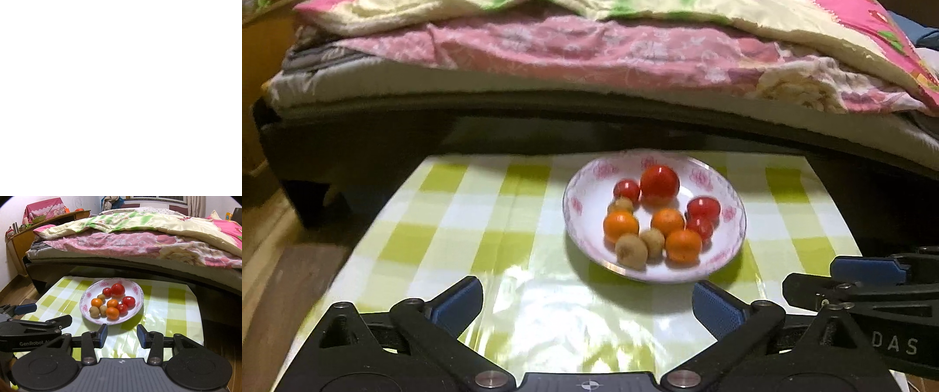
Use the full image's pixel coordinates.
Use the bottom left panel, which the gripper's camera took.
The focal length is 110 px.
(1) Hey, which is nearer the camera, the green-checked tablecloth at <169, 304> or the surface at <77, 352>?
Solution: The surface at <77, 352>
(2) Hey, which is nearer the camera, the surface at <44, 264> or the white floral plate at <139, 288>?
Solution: The white floral plate at <139, 288>
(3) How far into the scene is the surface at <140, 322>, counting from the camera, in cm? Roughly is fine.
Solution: 28 cm
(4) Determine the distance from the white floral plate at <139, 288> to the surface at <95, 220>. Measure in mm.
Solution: 361 mm
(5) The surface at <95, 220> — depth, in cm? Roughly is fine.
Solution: 39 cm
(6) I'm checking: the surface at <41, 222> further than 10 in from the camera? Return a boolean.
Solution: True
